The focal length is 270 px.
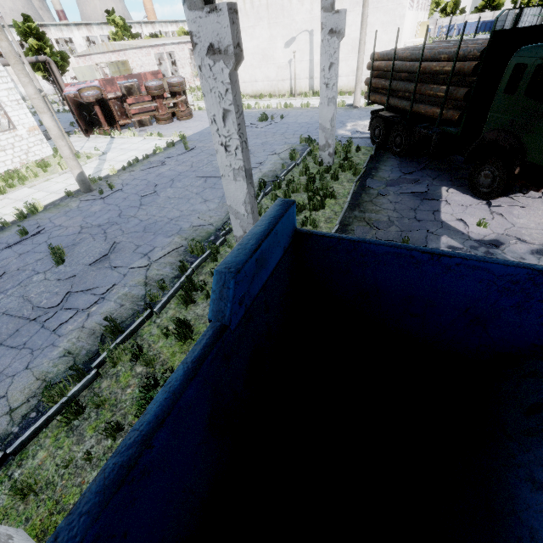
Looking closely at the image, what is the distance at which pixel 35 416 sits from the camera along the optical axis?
15.1 feet

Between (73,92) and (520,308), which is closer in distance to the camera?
(520,308)

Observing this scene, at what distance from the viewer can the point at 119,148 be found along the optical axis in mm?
17281

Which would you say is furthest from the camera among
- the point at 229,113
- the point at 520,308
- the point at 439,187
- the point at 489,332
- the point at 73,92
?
the point at 73,92

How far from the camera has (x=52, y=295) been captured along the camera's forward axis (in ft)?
22.5

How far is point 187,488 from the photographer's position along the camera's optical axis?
1.65 m

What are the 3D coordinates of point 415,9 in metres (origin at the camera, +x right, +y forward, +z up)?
(13.84, 26.12, 25.19)

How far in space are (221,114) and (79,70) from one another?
137 feet

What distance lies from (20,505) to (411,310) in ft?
18.4

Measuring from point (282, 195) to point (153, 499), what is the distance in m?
9.05

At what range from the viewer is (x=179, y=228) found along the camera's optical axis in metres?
8.90

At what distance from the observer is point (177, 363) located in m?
5.10

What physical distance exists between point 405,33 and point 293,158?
65.5 feet

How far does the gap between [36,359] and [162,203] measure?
6.71 meters

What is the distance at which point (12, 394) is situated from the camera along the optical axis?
16.3 feet

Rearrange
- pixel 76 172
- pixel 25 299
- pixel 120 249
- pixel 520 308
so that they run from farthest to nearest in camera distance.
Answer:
pixel 76 172 → pixel 120 249 → pixel 25 299 → pixel 520 308

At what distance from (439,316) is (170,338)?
4830 mm

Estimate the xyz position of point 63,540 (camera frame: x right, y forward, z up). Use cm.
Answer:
(-86, 112, -111)

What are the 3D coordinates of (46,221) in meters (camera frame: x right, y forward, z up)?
(-8.56, 10.32, 1.92)

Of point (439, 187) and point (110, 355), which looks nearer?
point (110, 355)

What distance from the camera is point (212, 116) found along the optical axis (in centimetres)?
497

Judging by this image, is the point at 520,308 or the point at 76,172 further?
the point at 76,172

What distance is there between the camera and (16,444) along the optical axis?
4145mm
